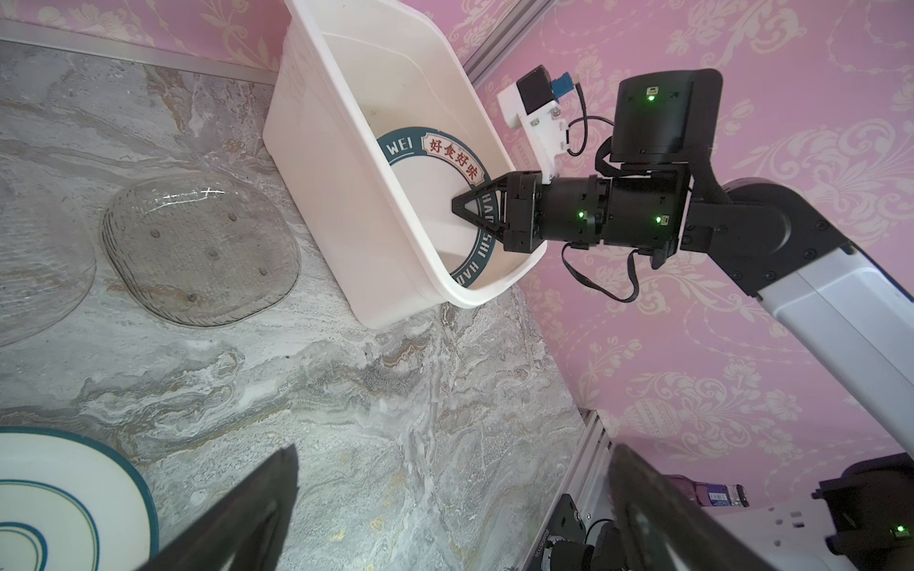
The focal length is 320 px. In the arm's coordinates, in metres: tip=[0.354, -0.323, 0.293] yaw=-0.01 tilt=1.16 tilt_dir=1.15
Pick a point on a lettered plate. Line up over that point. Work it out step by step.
Lettered plate: at (425, 198)
Going straight down, the gripper lands at: (235, 473)
Gap right in the image ≈ 0.083 m
Gap up in the image ≈ 0.249 m
Image right, in the arm's axes = (cos(yaw), sin(yaw)) = (cos(-0.01), sin(-0.01)) = (1.000, -0.010)
Image up, in the arm's axes = (-sin(yaw), cos(yaw)) = (0.010, 1.000)
Move = gap right · image right + gap up · image up = 0.083 · (1.000, -0.010) + 0.249 · (0.010, 1.000) = (0.085, 0.248) m
Goal = tip + move = (0.354, -0.323) + (0.085, 0.248) = (0.439, -0.075) m
Distance to move = √(0.085² + 0.248²) = 0.262 m
Lined up before the move (within 0.02 m)? 0.262 ≥ 0.02, so no
